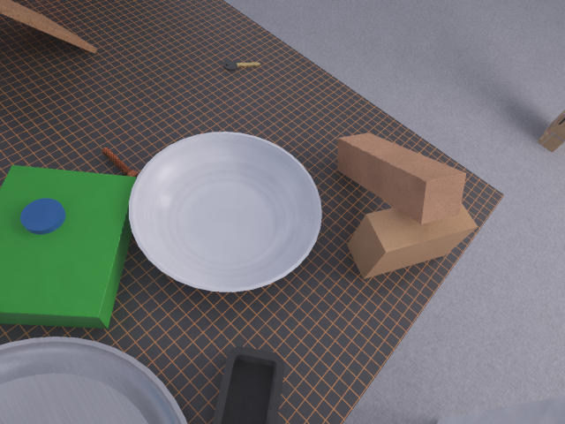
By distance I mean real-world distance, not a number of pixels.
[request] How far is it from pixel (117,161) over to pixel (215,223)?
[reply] approx. 0.129 m
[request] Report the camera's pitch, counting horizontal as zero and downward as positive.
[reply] approx. 56 degrees
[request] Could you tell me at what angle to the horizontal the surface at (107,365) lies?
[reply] approx. 27 degrees
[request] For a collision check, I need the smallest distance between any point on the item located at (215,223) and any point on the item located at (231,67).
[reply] approx. 0.157 m
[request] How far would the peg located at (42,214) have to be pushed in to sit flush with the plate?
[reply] approx. 0.007 m
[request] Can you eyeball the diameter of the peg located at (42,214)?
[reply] approx. 0.034 m
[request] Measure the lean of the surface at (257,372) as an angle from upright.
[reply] approx. 90 degrees
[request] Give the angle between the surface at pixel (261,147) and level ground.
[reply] approx. 58 degrees
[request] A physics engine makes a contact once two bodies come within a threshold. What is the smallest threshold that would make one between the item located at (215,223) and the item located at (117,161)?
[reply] approx. 0.027 m
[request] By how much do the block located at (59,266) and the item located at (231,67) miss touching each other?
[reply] approx. 0.234 m
